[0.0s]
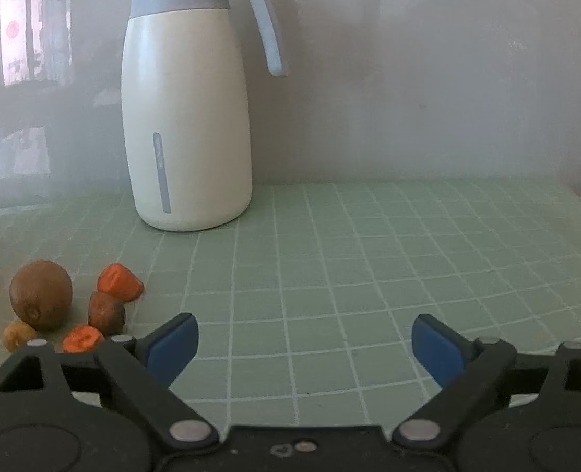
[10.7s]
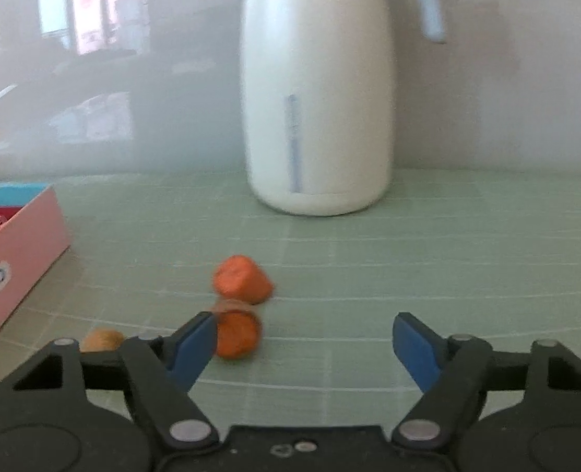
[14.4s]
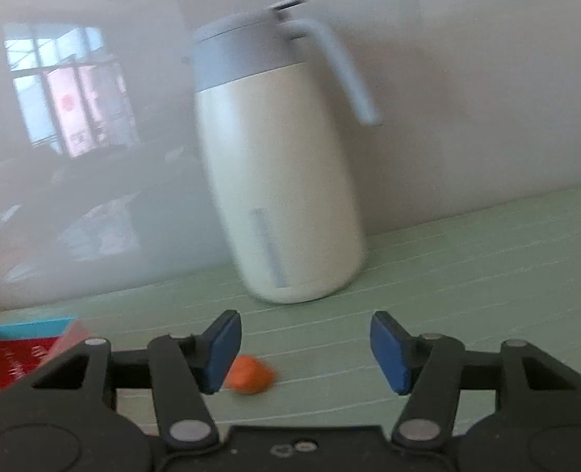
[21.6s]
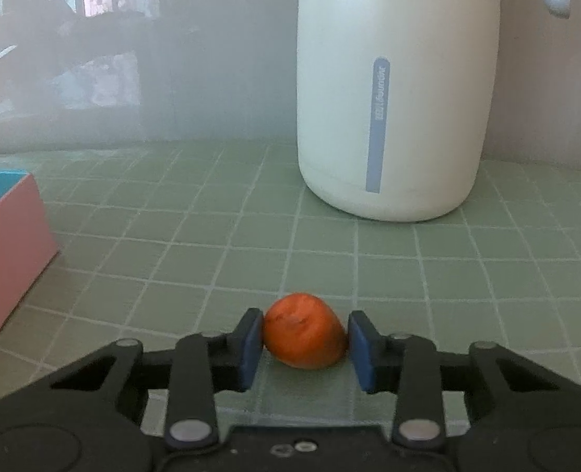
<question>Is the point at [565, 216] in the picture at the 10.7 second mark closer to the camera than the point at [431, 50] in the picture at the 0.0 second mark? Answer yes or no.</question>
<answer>Yes</answer>
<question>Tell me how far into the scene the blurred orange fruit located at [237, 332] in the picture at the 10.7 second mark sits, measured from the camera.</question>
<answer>About 18.8cm</answer>
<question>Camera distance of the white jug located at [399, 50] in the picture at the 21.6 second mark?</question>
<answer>About 17.6cm</answer>
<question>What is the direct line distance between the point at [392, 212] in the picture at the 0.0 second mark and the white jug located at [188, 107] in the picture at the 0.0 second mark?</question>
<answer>About 23.1cm</answer>
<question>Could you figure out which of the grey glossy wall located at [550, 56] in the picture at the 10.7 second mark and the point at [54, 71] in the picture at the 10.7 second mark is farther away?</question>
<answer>The point at [54, 71] in the picture at the 10.7 second mark</answer>
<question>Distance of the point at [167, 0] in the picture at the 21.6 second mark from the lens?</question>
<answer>About 29.2cm</answer>
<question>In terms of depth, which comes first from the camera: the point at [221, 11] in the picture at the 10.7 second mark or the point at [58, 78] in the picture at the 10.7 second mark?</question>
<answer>The point at [221, 11] in the picture at the 10.7 second mark</answer>
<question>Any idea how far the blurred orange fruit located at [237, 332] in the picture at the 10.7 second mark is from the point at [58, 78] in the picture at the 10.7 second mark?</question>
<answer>About 44.0cm</answer>
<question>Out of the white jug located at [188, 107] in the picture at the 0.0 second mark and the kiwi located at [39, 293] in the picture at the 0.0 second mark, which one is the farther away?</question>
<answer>The white jug</answer>
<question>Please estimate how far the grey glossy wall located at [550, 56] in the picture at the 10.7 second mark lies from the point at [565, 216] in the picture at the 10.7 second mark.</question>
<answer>About 18.4cm</answer>
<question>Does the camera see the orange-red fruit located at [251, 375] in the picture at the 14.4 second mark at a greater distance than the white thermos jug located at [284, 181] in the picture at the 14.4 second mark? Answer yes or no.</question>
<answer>No</answer>
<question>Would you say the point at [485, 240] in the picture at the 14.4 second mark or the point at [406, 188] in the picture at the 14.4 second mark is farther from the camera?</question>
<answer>The point at [406, 188] in the picture at the 14.4 second mark</answer>
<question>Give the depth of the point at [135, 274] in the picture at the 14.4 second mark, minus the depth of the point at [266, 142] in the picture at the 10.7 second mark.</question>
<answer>22.4cm</answer>
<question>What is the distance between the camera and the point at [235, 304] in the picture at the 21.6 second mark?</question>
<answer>About 18.9cm</answer>
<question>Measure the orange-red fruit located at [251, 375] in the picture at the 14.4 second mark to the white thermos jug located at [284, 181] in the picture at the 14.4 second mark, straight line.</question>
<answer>About 15.7cm</answer>
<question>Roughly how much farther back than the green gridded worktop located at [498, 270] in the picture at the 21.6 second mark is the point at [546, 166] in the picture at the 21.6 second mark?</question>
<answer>About 10.0cm</answer>
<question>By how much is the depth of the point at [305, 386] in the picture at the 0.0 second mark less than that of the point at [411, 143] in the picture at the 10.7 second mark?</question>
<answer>19.5cm</answer>
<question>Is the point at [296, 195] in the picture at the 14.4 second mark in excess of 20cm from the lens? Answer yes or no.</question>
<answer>Yes</answer>
